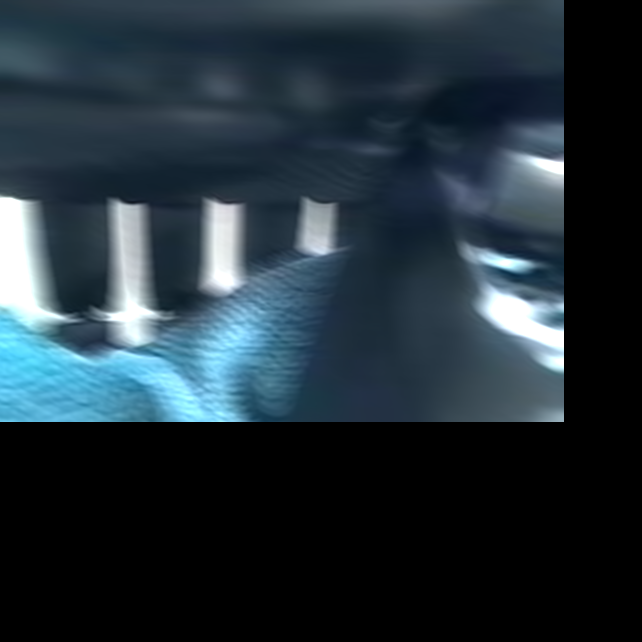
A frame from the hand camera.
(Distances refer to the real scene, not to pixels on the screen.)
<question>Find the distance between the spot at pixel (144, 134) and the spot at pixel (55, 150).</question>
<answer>Around 12 millimetres, point to point.</answer>
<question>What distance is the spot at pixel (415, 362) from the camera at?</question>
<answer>Somewhere near 63 millimetres.</answer>
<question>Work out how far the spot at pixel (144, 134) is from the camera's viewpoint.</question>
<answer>71 millimetres or so.</answer>
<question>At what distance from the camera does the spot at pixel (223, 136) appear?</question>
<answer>72 millimetres.</answer>
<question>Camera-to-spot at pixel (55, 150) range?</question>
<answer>It's about 74 millimetres away.</answer>
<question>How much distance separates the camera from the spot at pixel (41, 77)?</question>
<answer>The camera is 64 millimetres from the spot at pixel (41, 77).</answer>
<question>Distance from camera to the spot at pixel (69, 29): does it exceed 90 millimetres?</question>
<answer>no</answer>
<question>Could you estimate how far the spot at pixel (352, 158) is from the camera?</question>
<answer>76 millimetres, roughly.</answer>
